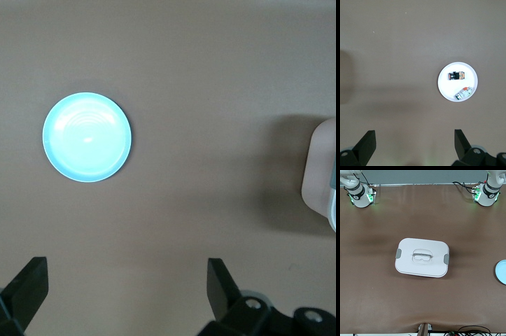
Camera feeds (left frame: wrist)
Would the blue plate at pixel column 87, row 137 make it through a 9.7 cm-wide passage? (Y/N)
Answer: N
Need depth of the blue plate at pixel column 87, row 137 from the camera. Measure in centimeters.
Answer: Estimated at 57.8 cm.
